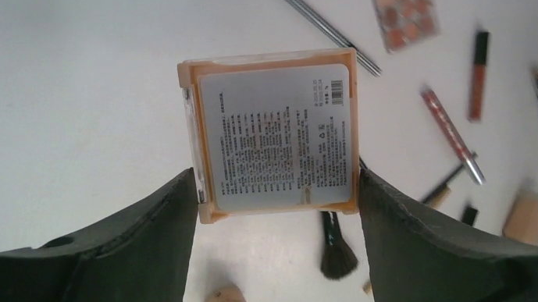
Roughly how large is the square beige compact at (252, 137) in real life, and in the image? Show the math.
Physical size: about 6.4 cm
Edges: (189, 142), (358, 130)
Size in the image = sqrt((358 - 189)^2 + (142 - 130)^2) = 169 px
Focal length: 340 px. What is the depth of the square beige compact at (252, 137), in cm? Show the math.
Distance from the camera = focal length * physical size / size in the image = 340 * 6.4 / 169 = 12.9 cm
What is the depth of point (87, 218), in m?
0.25
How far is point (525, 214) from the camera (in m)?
0.43
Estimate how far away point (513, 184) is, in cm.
44.0
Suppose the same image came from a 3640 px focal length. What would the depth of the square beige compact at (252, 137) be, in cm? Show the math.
Distance from the camera = focal length * physical size / size in the image = 3640 * 6.4 / 169 = 137.8 cm
